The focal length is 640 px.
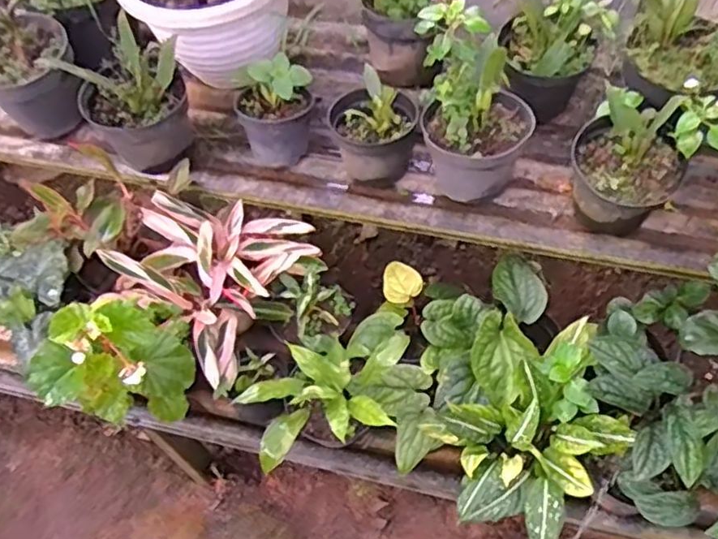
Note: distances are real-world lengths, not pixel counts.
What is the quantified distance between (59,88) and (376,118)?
591mm

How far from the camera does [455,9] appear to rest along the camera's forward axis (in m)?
1.016

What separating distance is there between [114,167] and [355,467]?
0.703 meters

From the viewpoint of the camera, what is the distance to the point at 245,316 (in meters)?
1.221

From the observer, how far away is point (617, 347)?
950mm

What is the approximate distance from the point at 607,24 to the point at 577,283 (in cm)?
85.7

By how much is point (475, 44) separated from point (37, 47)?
80.2 cm

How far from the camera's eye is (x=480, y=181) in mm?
1090

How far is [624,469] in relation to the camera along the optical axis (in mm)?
909

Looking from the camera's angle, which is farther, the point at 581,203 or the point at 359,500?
the point at 359,500

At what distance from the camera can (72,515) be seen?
5.284ft

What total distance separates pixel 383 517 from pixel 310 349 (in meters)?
0.684

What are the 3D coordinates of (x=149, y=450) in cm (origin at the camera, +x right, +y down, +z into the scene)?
(-55.5, 48.8, 168.2)

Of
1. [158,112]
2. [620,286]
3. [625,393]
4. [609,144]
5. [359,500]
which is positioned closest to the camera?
[625,393]

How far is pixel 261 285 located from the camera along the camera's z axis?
1.227 metres

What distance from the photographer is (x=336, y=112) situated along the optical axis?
1.147m

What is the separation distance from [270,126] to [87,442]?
1.110 metres

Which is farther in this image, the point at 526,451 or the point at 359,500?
the point at 359,500

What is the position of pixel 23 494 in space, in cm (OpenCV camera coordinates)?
(-88.3, 60.1, 166.5)

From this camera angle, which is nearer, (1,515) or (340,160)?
(340,160)

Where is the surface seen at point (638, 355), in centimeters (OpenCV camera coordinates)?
(42.8, 13.4, 94.3)

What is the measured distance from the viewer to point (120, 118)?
47.12 inches

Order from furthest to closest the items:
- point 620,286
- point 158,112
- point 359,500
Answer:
point 620,286 → point 359,500 → point 158,112
